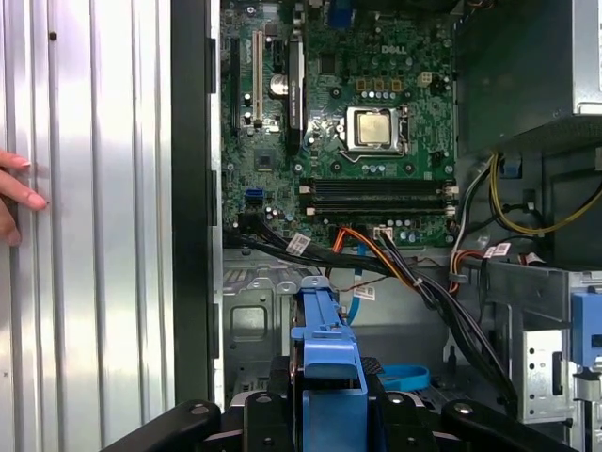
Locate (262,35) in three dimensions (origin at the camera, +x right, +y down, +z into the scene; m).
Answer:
(-0.036, -0.194, 0.367)

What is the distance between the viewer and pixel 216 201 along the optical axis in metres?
0.215

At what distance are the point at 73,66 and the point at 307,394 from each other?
1.335 feet

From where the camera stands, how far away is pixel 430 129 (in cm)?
38.6

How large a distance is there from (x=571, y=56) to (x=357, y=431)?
0.923ft

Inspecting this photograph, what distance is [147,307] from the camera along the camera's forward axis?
0.373 metres

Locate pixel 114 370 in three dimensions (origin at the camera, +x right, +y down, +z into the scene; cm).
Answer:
(-18.6, 13.9, 37.1)

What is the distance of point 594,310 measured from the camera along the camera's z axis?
0.775ft

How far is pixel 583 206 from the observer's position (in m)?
0.335

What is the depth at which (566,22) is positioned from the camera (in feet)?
0.831

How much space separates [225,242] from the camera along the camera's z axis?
0.342 m

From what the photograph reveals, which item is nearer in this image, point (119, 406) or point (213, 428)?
point (213, 428)

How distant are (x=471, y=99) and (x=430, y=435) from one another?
36.7 cm

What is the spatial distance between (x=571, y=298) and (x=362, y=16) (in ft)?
1.037

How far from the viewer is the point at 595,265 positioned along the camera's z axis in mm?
341

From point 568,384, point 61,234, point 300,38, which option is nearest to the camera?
point 568,384

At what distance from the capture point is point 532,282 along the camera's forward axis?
0.278 meters

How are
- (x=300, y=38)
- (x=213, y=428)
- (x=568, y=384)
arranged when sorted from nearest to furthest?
1. (x=213, y=428)
2. (x=568, y=384)
3. (x=300, y=38)

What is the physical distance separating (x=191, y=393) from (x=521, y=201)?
38.5 centimetres

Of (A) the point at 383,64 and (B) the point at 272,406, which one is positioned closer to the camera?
(B) the point at 272,406

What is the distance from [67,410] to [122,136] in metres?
0.279

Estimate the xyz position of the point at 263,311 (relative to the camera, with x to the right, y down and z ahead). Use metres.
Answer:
(-0.036, 0.082, 0.383)
